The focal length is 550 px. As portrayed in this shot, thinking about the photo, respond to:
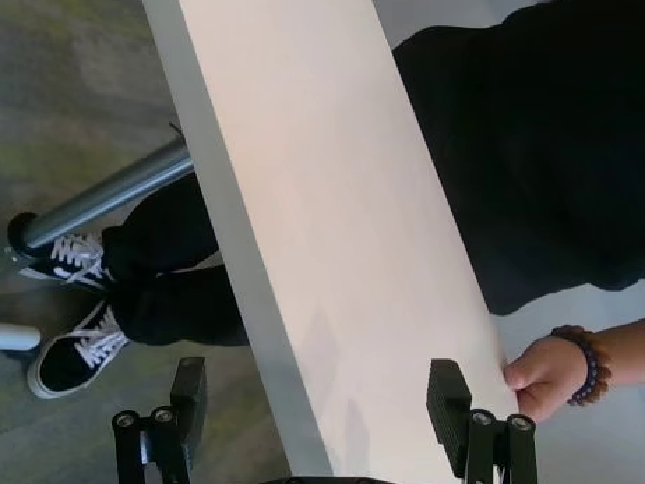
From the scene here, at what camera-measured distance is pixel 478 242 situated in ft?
2.182

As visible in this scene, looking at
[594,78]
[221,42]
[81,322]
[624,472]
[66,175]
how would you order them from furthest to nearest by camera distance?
[624,472]
[66,175]
[81,322]
[594,78]
[221,42]

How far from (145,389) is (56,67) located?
75.0cm

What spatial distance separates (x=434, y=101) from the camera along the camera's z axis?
2.247ft

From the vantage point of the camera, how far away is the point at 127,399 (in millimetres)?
1089

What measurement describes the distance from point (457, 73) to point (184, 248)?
1.752 ft

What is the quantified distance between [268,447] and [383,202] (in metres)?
1.237

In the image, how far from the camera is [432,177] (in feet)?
1.721

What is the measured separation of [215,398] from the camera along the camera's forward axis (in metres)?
1.318

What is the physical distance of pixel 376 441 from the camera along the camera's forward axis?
0.714 ft

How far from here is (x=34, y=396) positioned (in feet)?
3.006

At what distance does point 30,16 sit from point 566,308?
1377 mm

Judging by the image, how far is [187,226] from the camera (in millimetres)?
923

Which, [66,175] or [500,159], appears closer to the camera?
[500,159]

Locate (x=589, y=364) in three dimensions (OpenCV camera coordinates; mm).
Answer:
(238, 110, 513)

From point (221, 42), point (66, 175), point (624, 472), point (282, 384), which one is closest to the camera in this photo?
point (282, 384)

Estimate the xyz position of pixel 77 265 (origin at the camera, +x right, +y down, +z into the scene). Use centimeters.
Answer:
(-45.4, 4.4, 99.0)

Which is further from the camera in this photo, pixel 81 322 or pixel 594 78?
pixel 81 322

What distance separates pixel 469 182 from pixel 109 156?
36.06 inches

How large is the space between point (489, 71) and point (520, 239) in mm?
195

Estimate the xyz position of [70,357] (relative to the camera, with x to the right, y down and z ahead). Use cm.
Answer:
(-44.8, 20.6, 94.9)

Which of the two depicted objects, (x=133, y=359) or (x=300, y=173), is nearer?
(x=300, y=173)

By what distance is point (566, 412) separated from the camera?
1.300 metres
